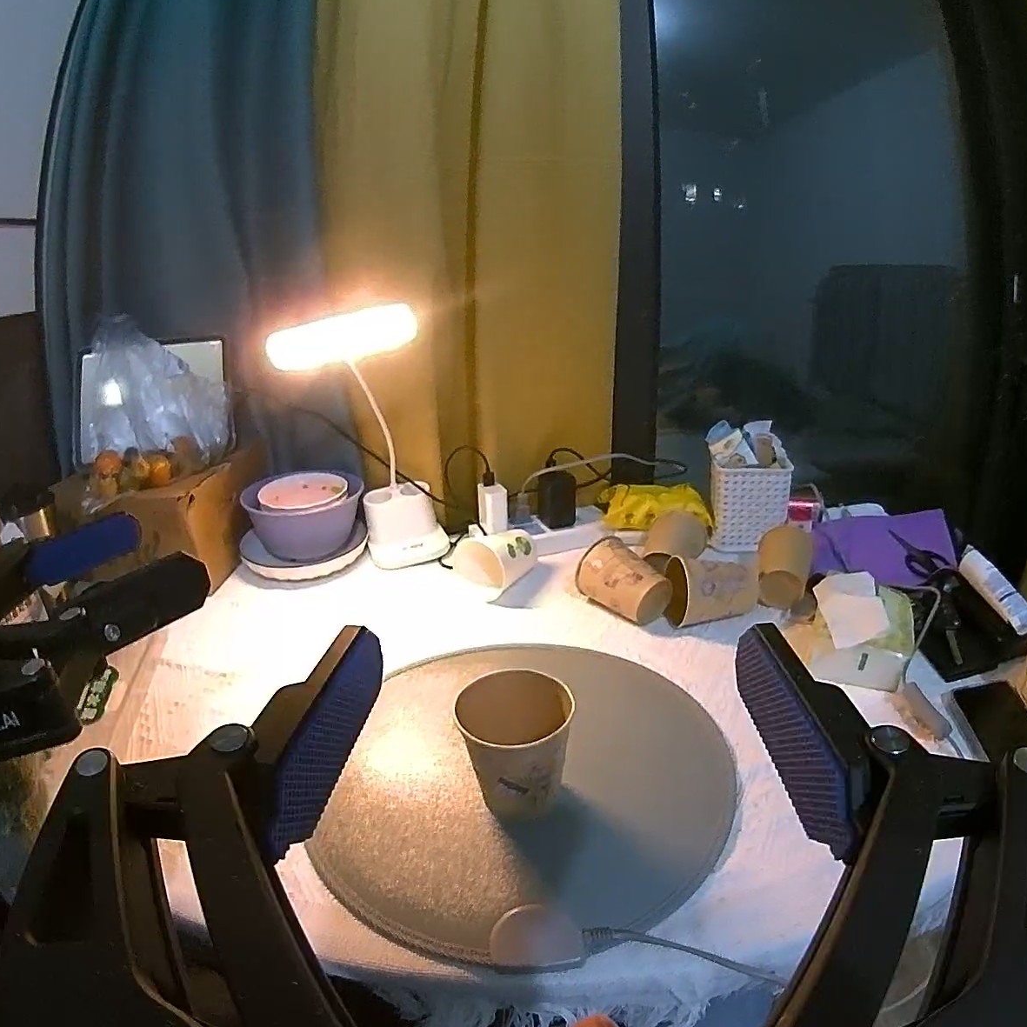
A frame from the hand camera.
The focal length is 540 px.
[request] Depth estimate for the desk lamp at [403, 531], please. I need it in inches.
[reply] Around 26.6 inches.
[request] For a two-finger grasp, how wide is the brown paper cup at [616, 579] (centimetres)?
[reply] 6.1 centimetres or so.
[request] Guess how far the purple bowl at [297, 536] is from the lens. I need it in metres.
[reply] 0.582 metres from the camera.
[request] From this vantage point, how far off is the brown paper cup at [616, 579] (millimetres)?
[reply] I'd estimate 523 millimetres.
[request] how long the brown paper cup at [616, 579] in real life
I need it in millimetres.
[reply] Somewhere around 99 millimetres.
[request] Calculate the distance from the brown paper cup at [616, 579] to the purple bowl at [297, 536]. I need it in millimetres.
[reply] Somewhere around 376 millimetres.
